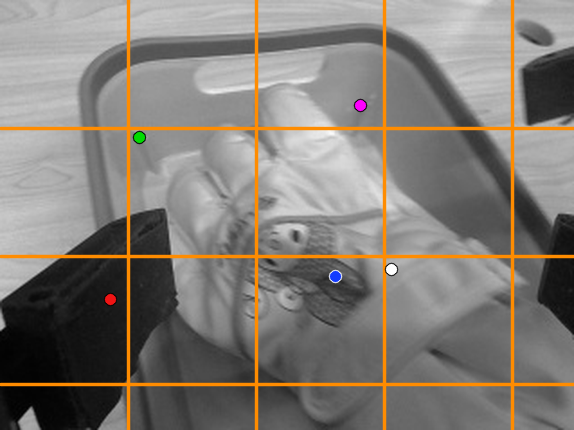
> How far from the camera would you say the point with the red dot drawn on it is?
Estimated at 72 mm.
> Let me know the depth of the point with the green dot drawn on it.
Around 242 mm.
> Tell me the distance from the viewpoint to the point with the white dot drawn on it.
129 mm.
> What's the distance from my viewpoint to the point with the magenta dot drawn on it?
The depth is 288 mm.
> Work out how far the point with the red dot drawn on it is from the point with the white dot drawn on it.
About 87 mm, straight-line.
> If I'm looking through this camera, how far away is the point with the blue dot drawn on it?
Depth: 138 mm.
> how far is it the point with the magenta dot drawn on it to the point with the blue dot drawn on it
Estimated: 186 mm.
